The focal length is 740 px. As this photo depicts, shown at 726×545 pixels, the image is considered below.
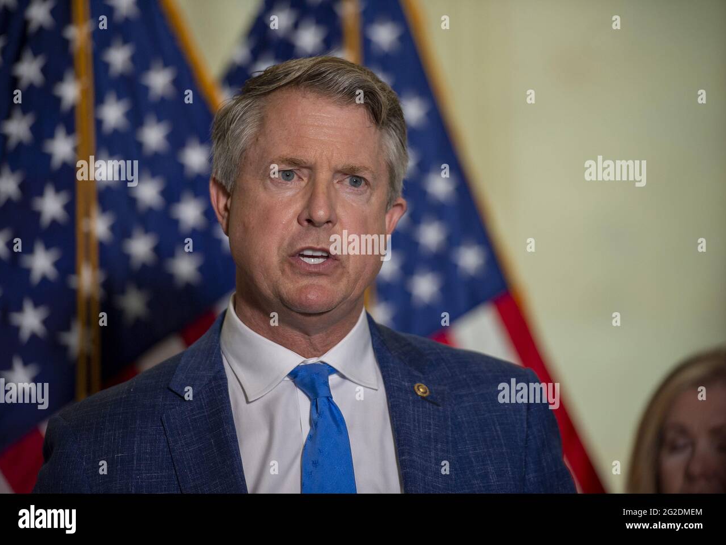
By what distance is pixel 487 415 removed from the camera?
200cm

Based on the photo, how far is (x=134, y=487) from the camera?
1.79 m

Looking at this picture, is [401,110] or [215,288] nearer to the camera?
[401,110]

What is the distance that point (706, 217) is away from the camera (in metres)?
2.94

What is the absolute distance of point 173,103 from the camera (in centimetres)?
289

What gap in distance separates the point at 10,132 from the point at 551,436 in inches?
89.2

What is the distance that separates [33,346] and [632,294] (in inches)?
90.9

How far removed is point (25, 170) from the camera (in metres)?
2.84

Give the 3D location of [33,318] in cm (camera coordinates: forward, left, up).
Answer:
(282, 125, -18)

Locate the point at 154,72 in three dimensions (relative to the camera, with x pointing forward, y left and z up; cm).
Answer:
(290, 81, 78)

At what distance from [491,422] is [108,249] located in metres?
1.63

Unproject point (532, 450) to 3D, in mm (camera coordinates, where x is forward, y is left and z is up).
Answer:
(2037, -466, -488)

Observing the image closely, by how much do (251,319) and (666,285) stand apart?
5.75ft

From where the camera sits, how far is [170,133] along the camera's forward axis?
113 inches

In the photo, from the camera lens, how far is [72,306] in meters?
2.81

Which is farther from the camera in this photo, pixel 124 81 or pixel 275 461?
pixel 124 81

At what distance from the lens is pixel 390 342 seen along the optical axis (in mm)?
2104

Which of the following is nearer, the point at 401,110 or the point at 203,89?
the point at 401,110

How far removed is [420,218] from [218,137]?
108 centimetres

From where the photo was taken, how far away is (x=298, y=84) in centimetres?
193

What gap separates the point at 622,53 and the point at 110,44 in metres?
2.00
